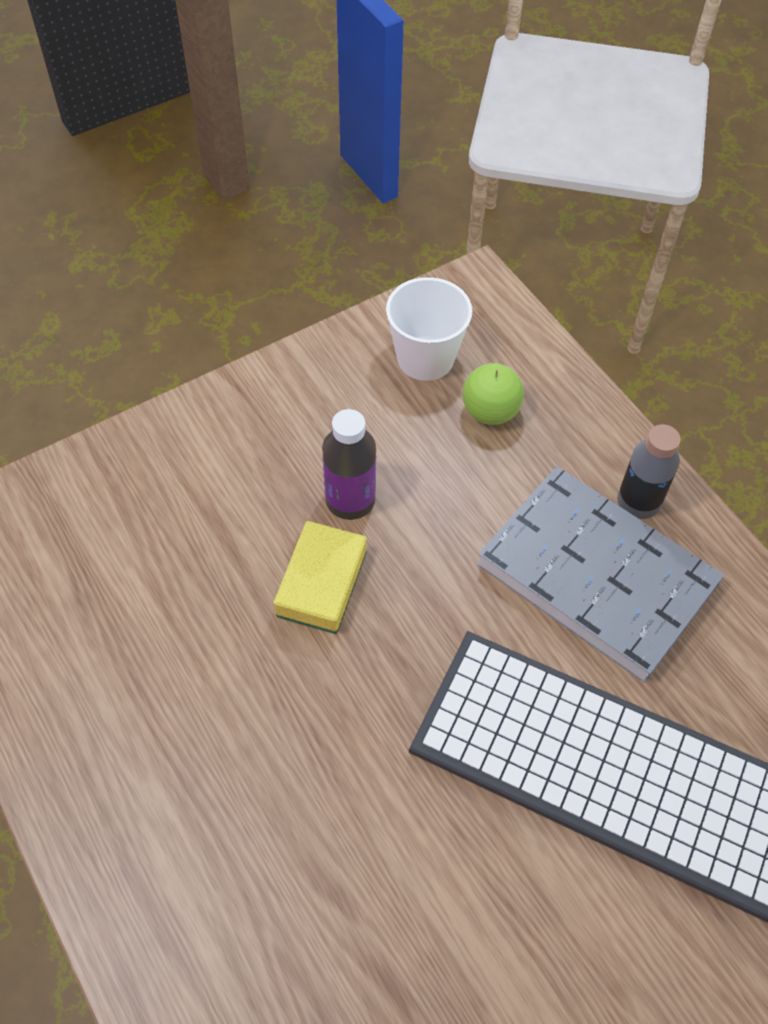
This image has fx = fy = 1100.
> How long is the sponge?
roughly 9.9 cm
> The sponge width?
roughly 6.6 cm
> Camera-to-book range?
roughly 106.3 cm
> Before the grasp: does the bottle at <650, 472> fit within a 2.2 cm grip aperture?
no
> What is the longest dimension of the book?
roughly 19.7 cm
